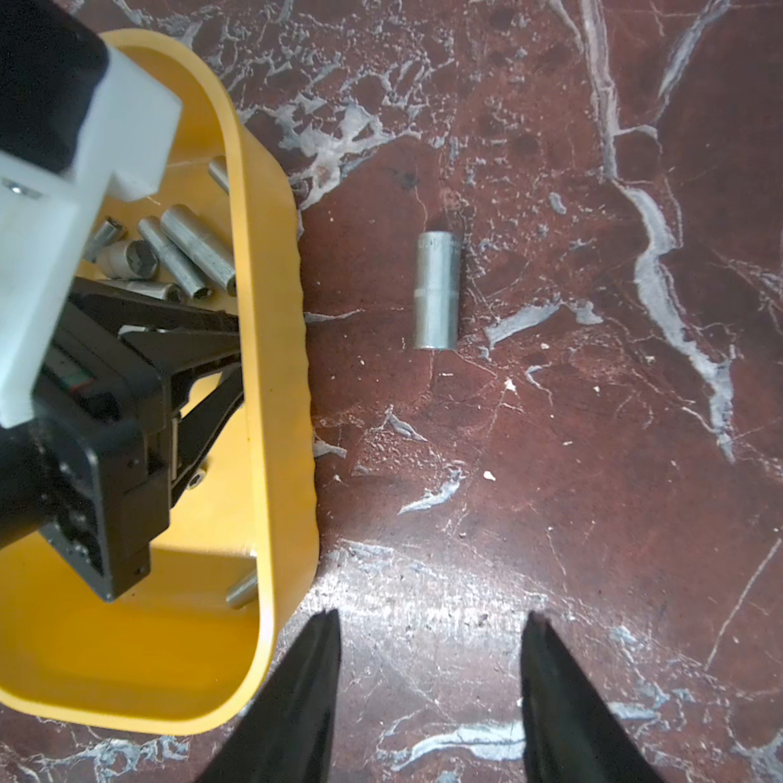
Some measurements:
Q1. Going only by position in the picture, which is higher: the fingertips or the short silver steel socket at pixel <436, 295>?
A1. The short silver steel socket at pixel <436, 295> is higher in the picture.

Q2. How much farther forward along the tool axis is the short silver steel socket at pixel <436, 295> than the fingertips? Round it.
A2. It's 12 cm.

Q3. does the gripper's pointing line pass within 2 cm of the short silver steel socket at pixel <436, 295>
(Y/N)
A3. N

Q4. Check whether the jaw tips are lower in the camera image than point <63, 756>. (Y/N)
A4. N.

